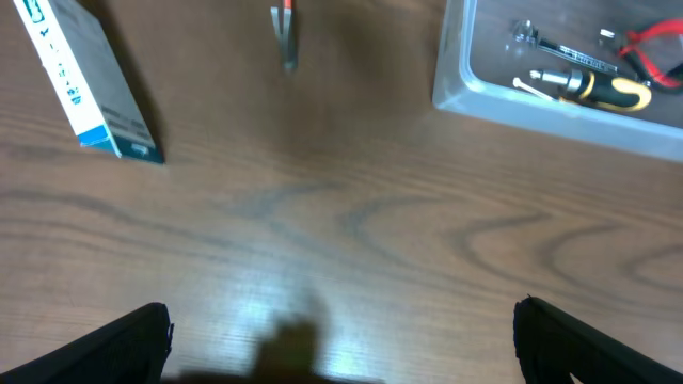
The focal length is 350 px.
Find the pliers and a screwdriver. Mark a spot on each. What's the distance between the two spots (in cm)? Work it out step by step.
Pliers: at (665, 81), depth ~ 37.2 cm
Screwdriver: at (613, 92), depth ~ 34.6 cm
Difference in the image plane ~ 7.9 cm
Depth difference = 37.2 - 34.6 = 2.6 cm
Distance = sqrt(difference in the image plane**2 + depth difference**2) = sqrt(7.9**2 + 2.6**2) = 8.3 cm
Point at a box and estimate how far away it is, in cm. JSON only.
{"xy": [62, 27], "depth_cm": 24.9}
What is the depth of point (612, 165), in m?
0.367
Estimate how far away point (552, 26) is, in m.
0.366
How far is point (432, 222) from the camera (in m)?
0.342
